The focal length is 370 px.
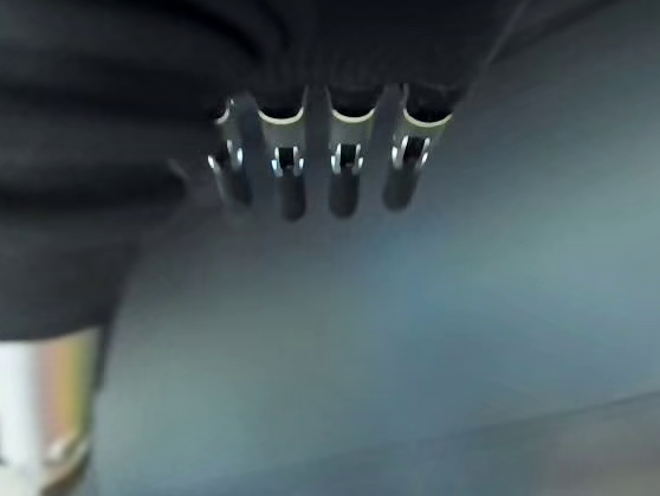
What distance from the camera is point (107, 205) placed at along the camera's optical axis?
2.53 inches

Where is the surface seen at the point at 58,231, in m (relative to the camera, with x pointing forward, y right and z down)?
(0.063, -0.047, -0.003)

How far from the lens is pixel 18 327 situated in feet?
0.332

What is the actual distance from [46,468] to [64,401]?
4.4 centimetres

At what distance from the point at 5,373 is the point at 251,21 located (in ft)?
0.439

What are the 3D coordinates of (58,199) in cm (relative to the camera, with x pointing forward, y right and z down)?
(5.9, -4.4, -0.8)

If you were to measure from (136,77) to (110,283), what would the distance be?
0.078 m

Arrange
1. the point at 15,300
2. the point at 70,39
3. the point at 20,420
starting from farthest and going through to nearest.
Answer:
the point at 20,420
the point at 15,300
the point at 70,39

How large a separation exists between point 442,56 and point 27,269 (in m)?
0.101

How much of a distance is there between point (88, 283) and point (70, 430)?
0.288 ft

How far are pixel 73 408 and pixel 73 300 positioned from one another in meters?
0.067

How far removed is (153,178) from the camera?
0.064m

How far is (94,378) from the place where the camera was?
0.457 feet

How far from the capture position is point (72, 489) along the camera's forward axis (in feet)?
0.548

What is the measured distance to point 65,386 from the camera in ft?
0.418

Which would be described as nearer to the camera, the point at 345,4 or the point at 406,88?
the point at 345,4

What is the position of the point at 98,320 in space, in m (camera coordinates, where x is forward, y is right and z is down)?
(0.115, -0.074, 0.023)

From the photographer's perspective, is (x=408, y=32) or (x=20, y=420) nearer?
(x=408, y=32)

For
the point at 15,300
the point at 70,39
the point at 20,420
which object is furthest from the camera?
the point at 20,420

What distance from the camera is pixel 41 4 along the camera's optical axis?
3.9 centimetres

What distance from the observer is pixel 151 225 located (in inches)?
2.80

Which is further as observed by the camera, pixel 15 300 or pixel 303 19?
pixel 15 300

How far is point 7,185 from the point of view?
54 millimetres
